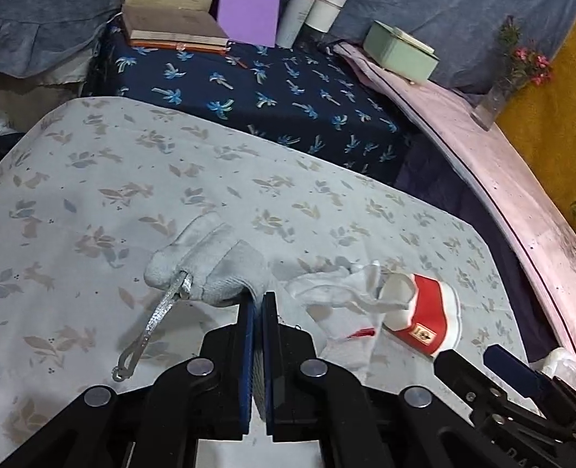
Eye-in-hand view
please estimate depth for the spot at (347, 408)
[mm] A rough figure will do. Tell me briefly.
The depth is 66 mm.

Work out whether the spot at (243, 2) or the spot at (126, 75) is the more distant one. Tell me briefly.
I think the spot at (243, 2).

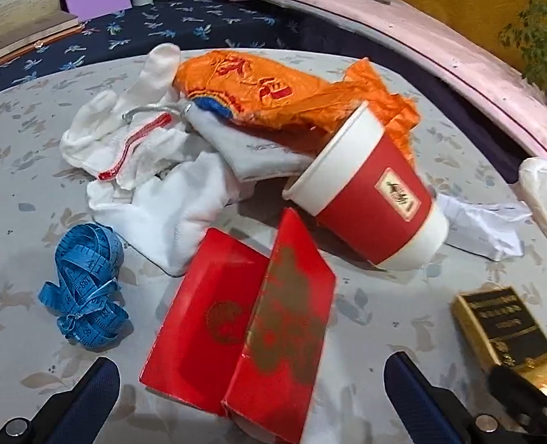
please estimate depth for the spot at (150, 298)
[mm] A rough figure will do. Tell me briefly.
The depth is 159 mm.

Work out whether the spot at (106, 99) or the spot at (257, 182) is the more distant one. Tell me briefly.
I think the spot at (257, 182).

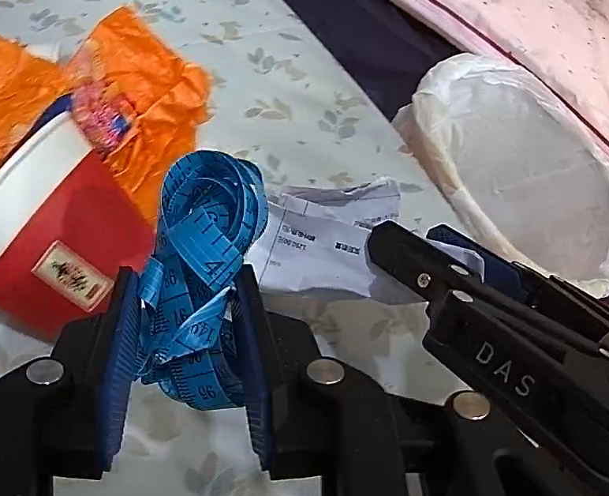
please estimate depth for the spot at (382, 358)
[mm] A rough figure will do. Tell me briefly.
The depth is 251 mm.

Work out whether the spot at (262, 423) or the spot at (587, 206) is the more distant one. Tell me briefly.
I think the spot at (587, 206).

